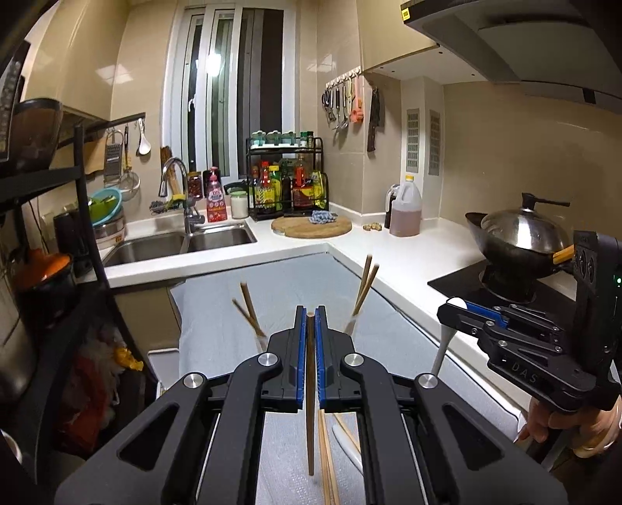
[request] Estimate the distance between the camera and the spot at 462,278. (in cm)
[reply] 57.9 cm
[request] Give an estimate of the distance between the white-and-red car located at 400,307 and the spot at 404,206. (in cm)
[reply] White-and-red car not visible
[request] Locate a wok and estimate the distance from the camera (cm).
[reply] 517,237, 39.8 cm
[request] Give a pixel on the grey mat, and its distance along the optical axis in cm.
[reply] 218,322, 51.8 cm
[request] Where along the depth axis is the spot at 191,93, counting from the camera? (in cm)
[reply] 101.1 cm
